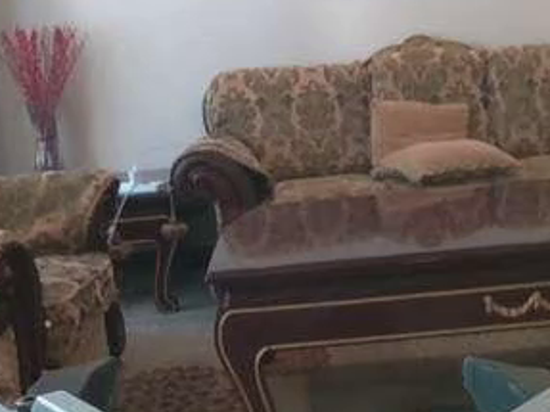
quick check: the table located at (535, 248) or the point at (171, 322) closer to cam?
the table located at (535, 248)

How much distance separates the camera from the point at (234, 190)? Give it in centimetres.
292cm

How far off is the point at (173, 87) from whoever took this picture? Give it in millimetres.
3756mm

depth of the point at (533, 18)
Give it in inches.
146in

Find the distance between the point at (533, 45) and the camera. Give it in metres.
3.53m

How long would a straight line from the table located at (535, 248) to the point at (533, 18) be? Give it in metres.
2.38m

